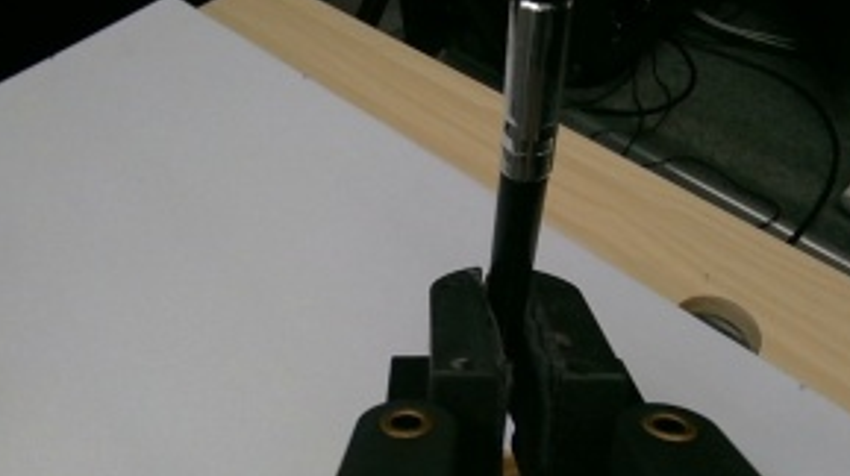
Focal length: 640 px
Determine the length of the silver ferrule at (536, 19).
22 mm
